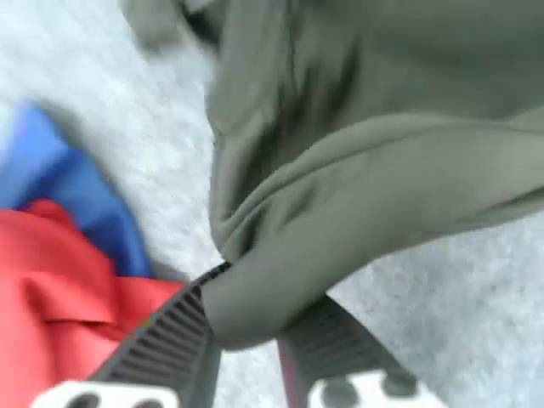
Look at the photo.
- the spot at pixel (72, 158) depth estimate (cm): 23
- camera-nearest of the spot at pixel (342, 320) and the spot at pixel (425, 346): spot at pixel (342, 320)
- camera range to the spot at pixel (160, 301) (cm): 24
- camera range to the spot at pixel (465, 335) (cm): 25
- the spot at pixel (447, 393) depth (cm): 26
- real distance the spot at pixel (72, 158) to the spot at pixel (425, 346) (cm): 25
- the spot at pixel (121, 245) range from camera (cm): 24
